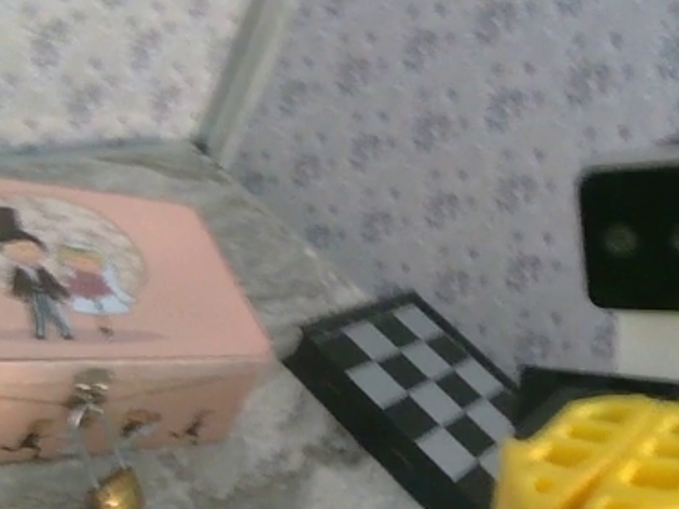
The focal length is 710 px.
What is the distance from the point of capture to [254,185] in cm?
93.3

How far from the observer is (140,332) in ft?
1.416

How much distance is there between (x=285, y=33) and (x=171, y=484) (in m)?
0.579

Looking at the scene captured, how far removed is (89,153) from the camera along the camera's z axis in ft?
2.503

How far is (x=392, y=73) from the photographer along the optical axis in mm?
799

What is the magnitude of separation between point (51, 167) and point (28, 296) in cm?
31.5

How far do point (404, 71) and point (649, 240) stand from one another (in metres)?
0.635

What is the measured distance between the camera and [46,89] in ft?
2.312

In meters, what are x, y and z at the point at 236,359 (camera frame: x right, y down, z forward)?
(-0.065, 0.067, 0.450)

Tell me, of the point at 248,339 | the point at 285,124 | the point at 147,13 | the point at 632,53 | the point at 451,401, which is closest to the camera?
the point at 248,339

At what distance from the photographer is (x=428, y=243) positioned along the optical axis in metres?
0.811

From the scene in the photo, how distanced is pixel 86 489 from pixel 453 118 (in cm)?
52.6

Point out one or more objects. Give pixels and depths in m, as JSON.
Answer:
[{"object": "pink tin", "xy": [20, 308], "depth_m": 0.404}, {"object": "small brass padlock", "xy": [113, 499], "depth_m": 0.406}]

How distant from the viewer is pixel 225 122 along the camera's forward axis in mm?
914

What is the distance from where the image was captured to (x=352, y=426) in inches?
22.36

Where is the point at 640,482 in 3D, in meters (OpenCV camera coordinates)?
(0.060, 0.045, 0.135)

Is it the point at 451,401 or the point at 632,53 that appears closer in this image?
the point at 451,401

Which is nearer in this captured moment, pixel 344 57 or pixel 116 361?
pixel 116 361
